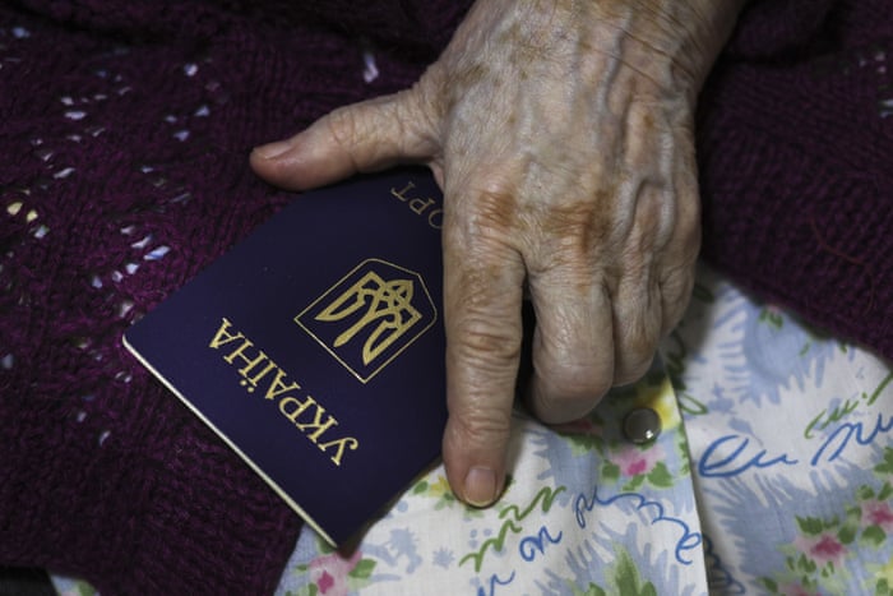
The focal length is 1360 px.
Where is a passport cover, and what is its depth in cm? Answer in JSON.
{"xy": [318, 346], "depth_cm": 40.1}
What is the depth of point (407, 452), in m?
0.40
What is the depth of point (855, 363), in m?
0.44
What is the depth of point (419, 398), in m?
0.41
